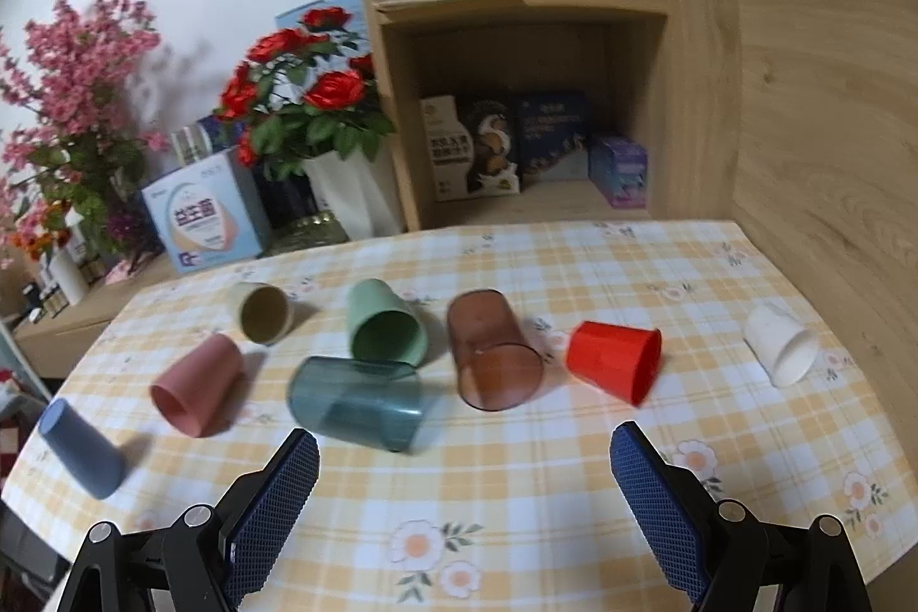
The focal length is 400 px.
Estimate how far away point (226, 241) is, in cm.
72.0
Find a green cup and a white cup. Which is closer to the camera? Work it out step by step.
Green cup: at (384, 327), depth ≈ 39.6 cm
White cup: at (783, 344), depth ≈ 25.9 cm
Compare the depths: 25.9 < 39.6
Closer to the camera: white cup
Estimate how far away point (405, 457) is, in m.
0.295
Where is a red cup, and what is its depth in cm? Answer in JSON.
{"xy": [617, 358], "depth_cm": 27.8}
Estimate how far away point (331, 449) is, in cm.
30.9
